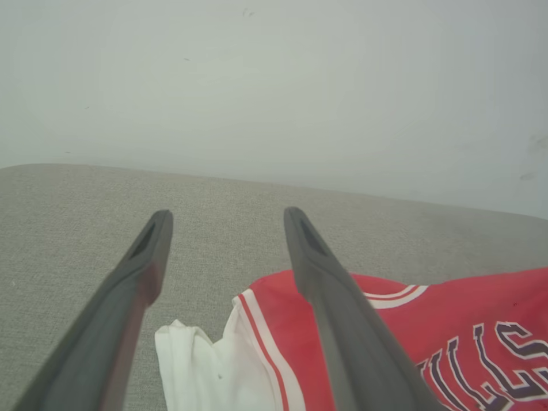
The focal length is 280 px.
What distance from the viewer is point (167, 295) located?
254 millimetres

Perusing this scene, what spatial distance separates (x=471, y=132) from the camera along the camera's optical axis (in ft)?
2.204

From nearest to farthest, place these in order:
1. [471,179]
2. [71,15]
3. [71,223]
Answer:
[71,223] < [71,15] < [471,179]

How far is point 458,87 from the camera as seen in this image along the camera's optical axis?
2.009ft

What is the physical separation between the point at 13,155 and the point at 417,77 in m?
0.920

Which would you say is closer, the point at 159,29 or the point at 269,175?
the point at 159,29

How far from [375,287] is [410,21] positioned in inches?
20.23

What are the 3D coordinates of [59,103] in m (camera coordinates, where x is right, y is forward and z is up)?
(-0.455, 0.533, 0.216)

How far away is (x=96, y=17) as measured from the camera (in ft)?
1.517

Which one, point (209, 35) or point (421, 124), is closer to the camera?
point (209, 35)

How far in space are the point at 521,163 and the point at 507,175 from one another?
0.039 metres

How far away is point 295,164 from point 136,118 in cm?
37.0

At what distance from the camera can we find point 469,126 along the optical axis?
2.177 ft

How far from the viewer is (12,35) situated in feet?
1.492

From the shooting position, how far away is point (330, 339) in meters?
0.069

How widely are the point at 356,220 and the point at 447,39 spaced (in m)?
0.426

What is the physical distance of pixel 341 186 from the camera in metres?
0.711

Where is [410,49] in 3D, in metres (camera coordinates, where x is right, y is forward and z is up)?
(0.264, 0.561, 0.304)

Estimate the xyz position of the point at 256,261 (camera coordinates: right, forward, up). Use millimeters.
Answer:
(-20, 312, -62)

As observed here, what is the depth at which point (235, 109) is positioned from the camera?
58.2 centimetres

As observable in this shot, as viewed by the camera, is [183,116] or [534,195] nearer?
[183,116]

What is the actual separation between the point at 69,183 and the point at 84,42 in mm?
304

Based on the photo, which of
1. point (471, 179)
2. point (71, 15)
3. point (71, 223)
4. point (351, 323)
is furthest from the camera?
point (471, 179)
